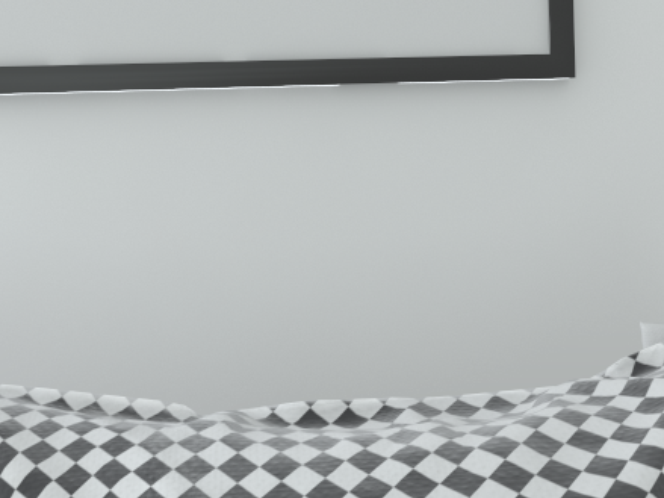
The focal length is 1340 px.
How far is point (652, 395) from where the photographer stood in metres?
0.69

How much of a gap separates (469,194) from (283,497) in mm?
494

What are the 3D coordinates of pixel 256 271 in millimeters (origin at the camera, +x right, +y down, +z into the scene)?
(-58, 17, 1060)

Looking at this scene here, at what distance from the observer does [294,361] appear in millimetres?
1072

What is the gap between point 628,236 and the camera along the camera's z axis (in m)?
1.11

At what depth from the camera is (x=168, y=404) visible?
2.46ft

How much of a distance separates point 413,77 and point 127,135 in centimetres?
22

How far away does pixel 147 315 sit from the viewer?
3.45 feet

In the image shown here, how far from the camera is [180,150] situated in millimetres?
1042

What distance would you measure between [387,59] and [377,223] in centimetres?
13

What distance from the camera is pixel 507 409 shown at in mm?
744

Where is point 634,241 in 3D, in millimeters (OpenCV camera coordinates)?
(254, -6, 1111)

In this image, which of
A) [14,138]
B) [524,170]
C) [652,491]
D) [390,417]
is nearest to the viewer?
[652,491]

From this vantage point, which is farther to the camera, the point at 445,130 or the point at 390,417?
the point at 445,130

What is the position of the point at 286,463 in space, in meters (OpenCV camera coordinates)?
(-0.02, 0.10, 0.66)

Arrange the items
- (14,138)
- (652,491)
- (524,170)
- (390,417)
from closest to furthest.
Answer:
(652,491) → (390,417) → (14,138) → (524,170)

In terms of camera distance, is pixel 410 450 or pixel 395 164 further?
pixel 395 164

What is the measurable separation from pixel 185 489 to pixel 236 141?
449mm

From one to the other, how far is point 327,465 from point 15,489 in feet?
0.48

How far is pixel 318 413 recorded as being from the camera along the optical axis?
2.47ft

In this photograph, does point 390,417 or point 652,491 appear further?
point 390,417

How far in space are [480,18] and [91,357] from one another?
40 cm

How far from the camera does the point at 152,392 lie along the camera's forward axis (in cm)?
106
